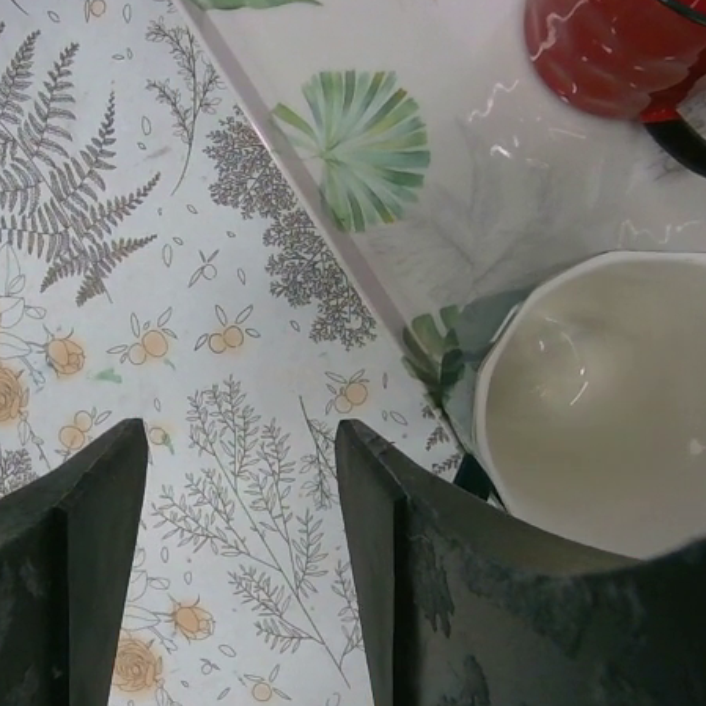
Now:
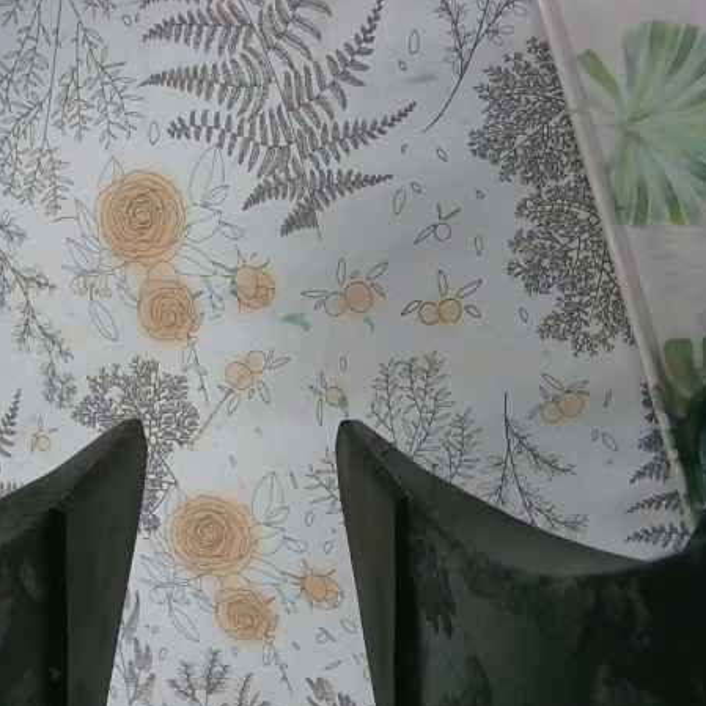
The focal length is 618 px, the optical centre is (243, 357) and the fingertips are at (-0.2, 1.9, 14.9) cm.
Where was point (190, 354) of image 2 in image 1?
[25, 428]
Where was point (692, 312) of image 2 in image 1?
[424, 290]
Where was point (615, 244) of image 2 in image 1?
[339, 252]
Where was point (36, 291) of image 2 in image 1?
out of view
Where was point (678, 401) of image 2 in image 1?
[436, 368]
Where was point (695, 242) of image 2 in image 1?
[406, 234]
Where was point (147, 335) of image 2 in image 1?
out of view
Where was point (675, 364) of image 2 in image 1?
[425, 337]
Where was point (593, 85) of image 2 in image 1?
[291, 129]
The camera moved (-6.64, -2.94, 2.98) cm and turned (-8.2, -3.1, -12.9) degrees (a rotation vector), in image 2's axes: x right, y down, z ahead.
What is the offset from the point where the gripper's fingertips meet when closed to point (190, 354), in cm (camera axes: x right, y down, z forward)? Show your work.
In image 1: (25, 428)
Lens distortion: small
Without the rotation = (25, 428) rotated by (8.2, 3.1, 12.9) degrees = (62, 294)
Disparity in x = 62 - 190 = -128 px
Pixels from centre = 62 - 243 = -181 px
Depth = (focal length · move right - pixels from centre · move ahead) / disparity = (618 · (-6.64) - (-181) · 2.98) / (-128) = (-4103.52 - (-539.38)) / (-128) = -3564.14 / (-128) = 27.8 cm
Right of the camera = (x - centre x) · depth / focal length = (190 - 243) · 27.8 / 618 = -2.4 cm
Down from the camera = (y - centre y) · depth / focal length = (354 - 357) · 27.8 / 618 = -0.1 cm
Offset = (right, down, depth) - fingertips = (-2.4, -0.1, 27.8) - (-0.2, 1.9, 14.9) = (-2.2, -2.0, 12.9) cm
Would closing now pinch that exact spot? no
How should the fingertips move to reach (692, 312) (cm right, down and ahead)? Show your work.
In image 1: (424, 290)
Lens distortion: small
Without the rotation = (424, 290) rotated by (8.2, 3.1, 12.9) degrees = (486, 245)
Disparity in x = 486 - 692 = -206 px
Pixels from centre = 486 - 243 = 243 px
Depth = (focal length · move right - pixels from centre · move ahead) / disparity = (618 · (-6.64) - 243 · 2.98) / (-206) = (-4103.52 - 724.14) / (-206) = -4827.66 / (-206) = 23.4 cm
Right of the camera ≈ 17.3 cm
Down from the camera ≈ -1.7 cm
Offset = (right, down, depth) - fingertips = (17.3, -1.7, 23.4) - (-0.2, 1.9, 14.9) = (17.5, -3.6, 8.5) cm
Would closing now pinch that exact spot? no
